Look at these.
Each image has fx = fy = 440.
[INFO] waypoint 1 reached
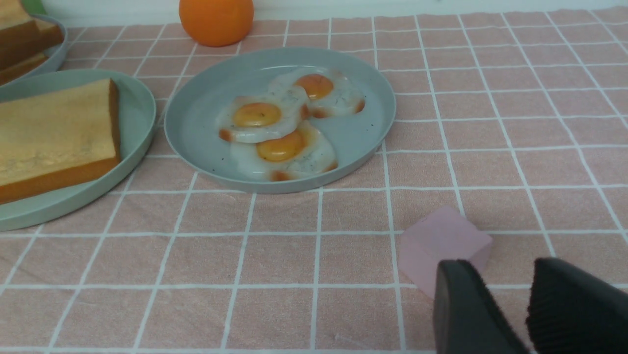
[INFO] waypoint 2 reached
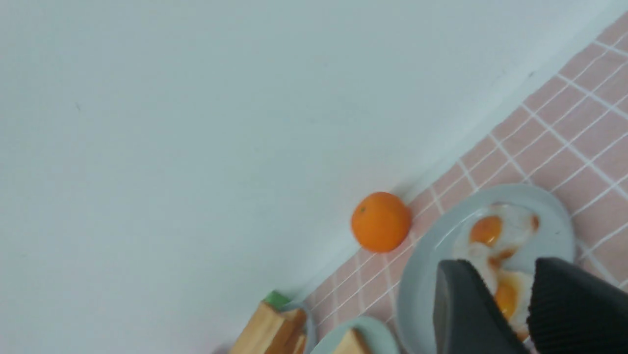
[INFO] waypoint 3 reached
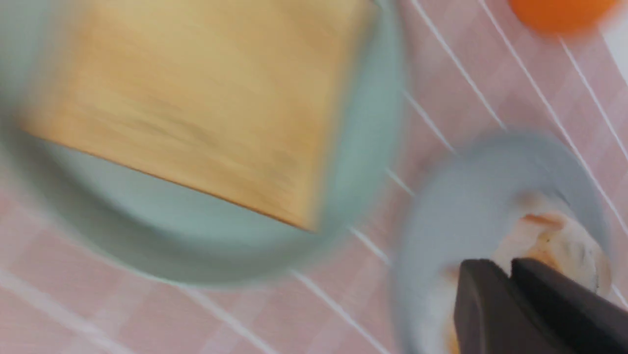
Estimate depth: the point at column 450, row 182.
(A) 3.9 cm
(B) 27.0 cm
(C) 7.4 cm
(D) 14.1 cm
B

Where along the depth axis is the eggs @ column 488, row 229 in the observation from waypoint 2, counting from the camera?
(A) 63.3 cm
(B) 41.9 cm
B

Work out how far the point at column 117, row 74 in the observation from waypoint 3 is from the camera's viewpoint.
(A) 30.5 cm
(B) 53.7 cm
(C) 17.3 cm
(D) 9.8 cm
C

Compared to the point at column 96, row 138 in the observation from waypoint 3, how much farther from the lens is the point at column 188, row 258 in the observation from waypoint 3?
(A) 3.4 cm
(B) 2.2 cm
A

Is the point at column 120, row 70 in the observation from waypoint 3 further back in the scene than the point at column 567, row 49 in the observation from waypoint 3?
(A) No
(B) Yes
A

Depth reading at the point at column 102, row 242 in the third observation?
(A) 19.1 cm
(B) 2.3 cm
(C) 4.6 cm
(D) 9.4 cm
A

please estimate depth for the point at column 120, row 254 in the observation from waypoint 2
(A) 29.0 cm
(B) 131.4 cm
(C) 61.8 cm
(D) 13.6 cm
C

